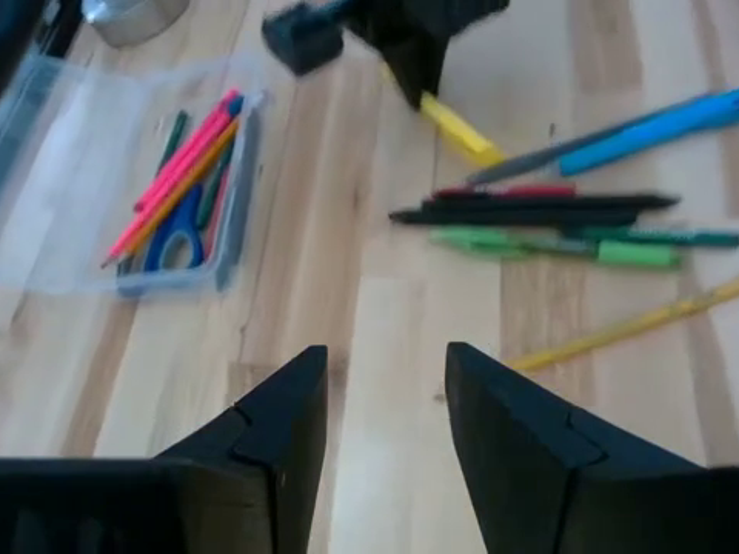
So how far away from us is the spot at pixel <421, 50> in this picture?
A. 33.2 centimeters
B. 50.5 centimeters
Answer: A
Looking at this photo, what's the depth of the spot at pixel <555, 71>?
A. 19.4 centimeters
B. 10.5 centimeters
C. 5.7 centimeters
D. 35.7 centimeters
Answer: D
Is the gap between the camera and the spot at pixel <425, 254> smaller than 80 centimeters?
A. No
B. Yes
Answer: B
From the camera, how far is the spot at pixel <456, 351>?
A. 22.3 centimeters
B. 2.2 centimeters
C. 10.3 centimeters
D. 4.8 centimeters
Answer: C
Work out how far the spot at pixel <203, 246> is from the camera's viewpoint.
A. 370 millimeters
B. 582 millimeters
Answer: A
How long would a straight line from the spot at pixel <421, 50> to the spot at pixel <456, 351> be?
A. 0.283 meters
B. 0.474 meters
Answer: A
